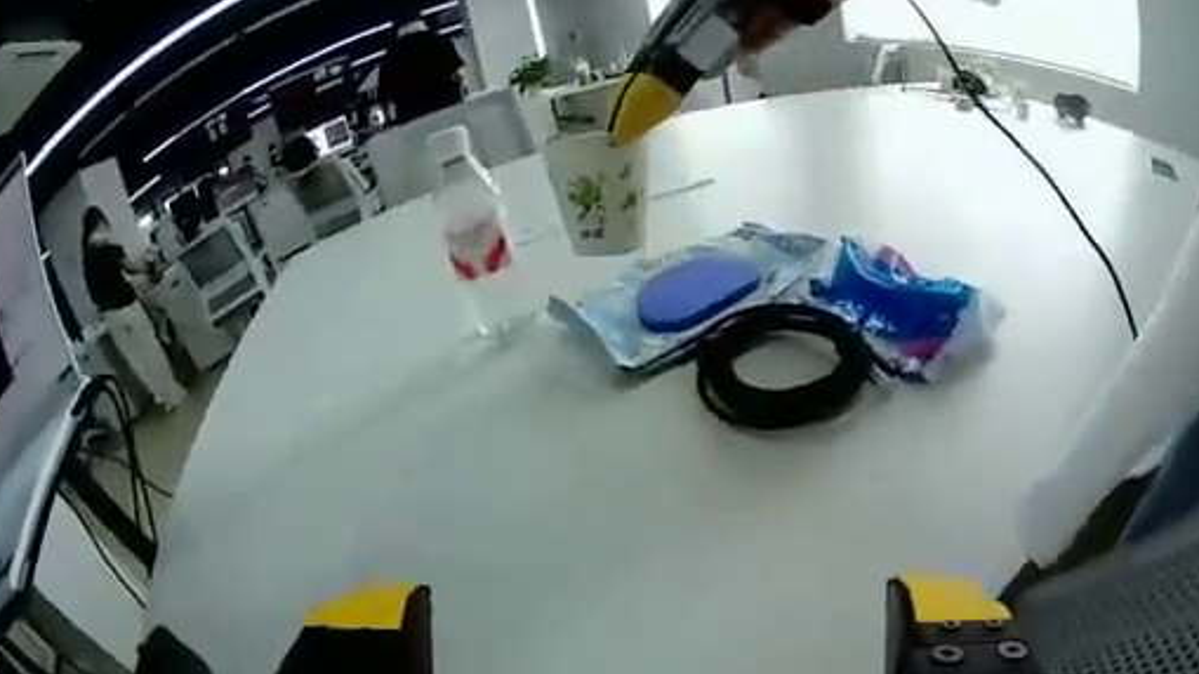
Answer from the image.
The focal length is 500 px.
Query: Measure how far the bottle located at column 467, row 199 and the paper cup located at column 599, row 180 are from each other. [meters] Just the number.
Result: 0.11
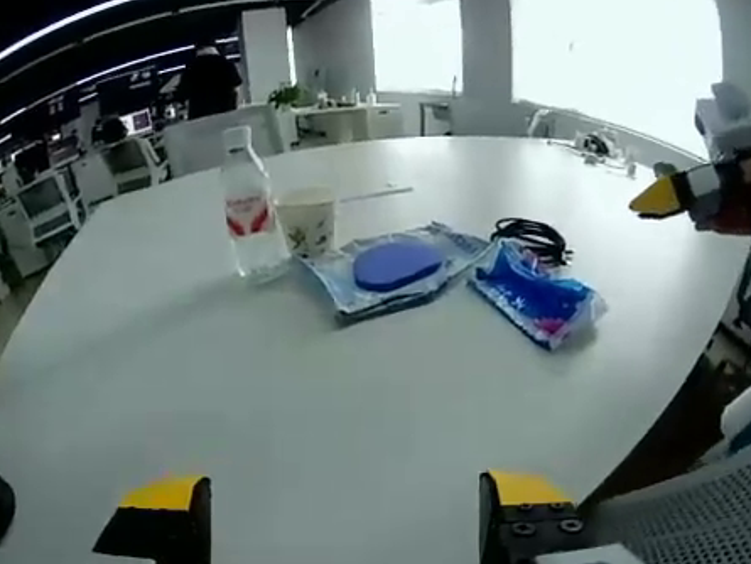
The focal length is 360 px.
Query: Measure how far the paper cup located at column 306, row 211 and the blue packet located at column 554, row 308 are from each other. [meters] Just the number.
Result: 0.28
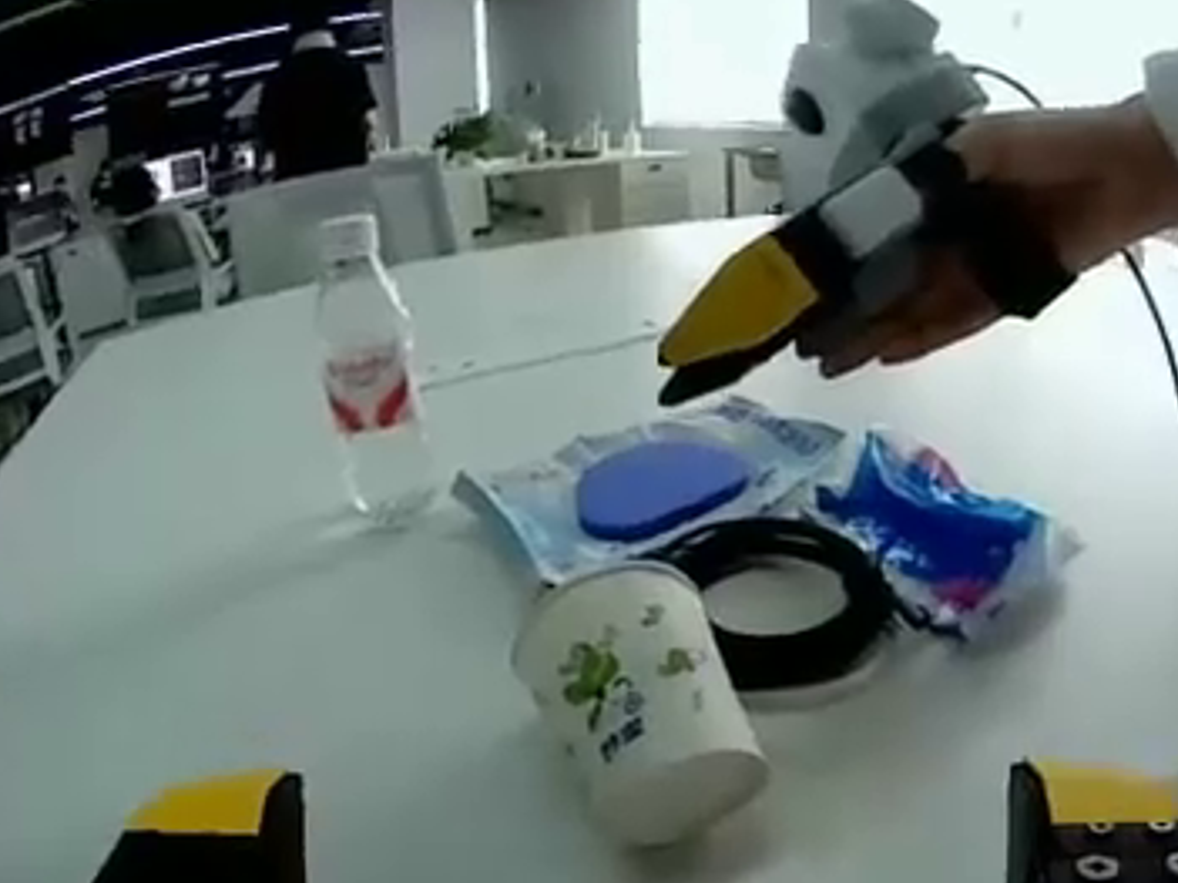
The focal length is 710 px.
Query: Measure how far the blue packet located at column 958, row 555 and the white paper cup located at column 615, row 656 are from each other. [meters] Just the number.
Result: 0.20
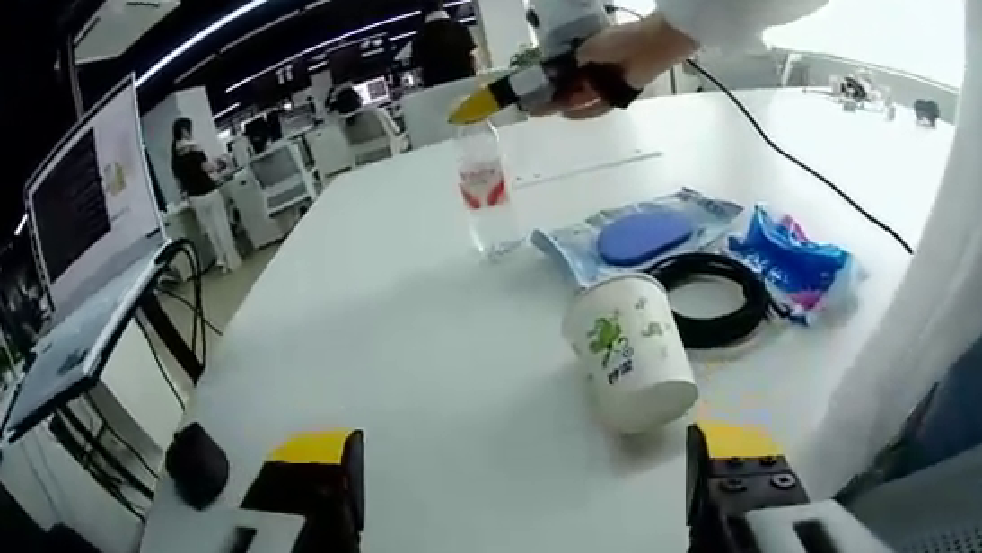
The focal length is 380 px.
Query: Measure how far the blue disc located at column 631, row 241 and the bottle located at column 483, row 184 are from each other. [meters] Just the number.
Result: 0.16
